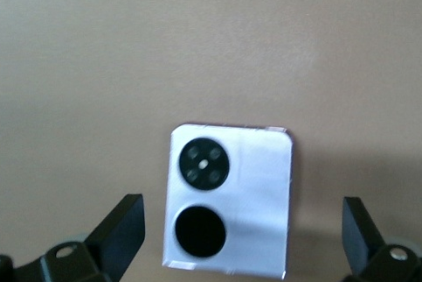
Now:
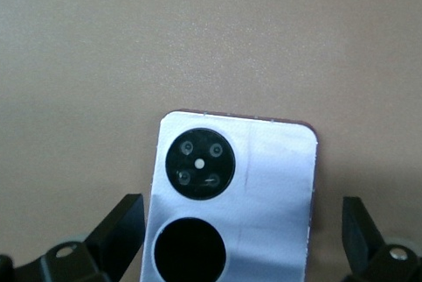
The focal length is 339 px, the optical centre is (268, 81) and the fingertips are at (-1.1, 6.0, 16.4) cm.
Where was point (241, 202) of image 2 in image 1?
[235, 192]
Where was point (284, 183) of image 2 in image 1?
[267, 177]
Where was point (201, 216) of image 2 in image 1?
[206, 203]
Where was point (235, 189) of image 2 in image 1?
[231, 182]
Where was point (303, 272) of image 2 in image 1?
[285, 243]
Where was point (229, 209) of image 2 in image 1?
[227, 197]
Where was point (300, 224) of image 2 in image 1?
[281, 207]
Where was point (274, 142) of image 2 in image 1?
[259, 145]
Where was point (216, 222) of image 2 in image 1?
[218, 207]
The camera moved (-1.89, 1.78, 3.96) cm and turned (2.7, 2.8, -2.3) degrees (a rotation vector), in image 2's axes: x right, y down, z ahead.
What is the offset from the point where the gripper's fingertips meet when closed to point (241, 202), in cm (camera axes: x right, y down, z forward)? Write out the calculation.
Match in image 1: (235, 192)
Lens distortion: small
Without the rotation = (235, 192) rotated by (-2.7, -2.8, 2.3) degrees = (213, 209)
Disparity in x = 213 - 241 = -28 px
Pixels from centre = 213 - 268 = -55 px
Depth = (focal length * move right - pixels from centre * move ahead) / disparity = (339 * (-1.89) - (-55) * 3.96) / (-28) = (-640.71 - (-217.8)) / (-28) = -422.91 / (-28) = 15.1 cm
Right of the camera = (x - centre x) * depth / focal length = (241 - 268) * 15.1 / 339 = -1.2 cm
Down from the camera = (y - centre y) * depth / focal length = (202 - 81) * 15.1 / 339 = 5.4 cm
Offset = (right, down, depth) - fingertips = (-1.2, 5.4, 15.1) - (-1.1, 6.0, 16.4) = (-0.1, -0.6, -1.3) cm
Between the fingers? yes
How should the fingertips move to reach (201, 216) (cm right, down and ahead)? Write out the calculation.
Match in image 1: (206, 203)
Lens distortion: small
Without the rotation = (206, 203) rotated by (-2.7, -2.8, 2.3) degrees = (182, 220)
Disparity in x = 182 - 201 = -19 px
Pixels from centre = 182 - 268 = -86 px
Depth = (focal length * move right - pixels from centre * move ahead) / disparity = (339 * (-1.89) - (-86) * 3.96) / (-19) = (-640.71 - (-340.56)) / (-19) = -300.15 / (-19) = 15.8 cm
Right of the camera = (x - centre x) * depth / focal length = (201 - 268) * 15.8 / 339 = -3.1 cm
Down from the camera = (y - centre y) * depth / focal length = (216 - 81) * 15.8 / 339 = 6.3 cm
Offset = (right, down, depth) - fingertips = (-3.1, 6.3, 15.8) - (-1.1, 6.0, 16.4) = (-2.0, 0.3, -0.6) cm
Between the fingers? maybe
